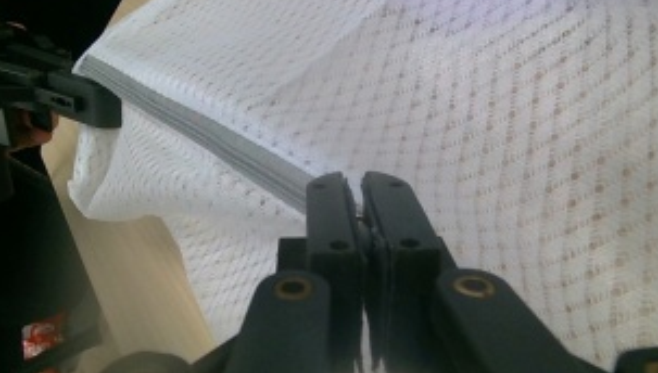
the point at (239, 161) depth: 16.0 centimetres.
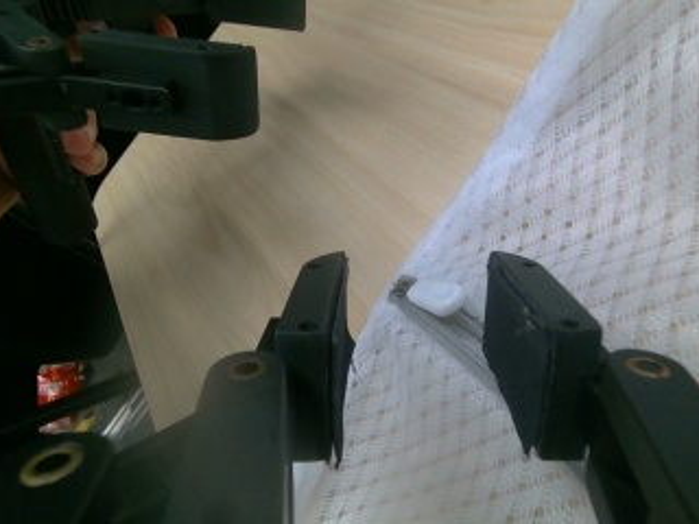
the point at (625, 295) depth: 11.2 centimetres.
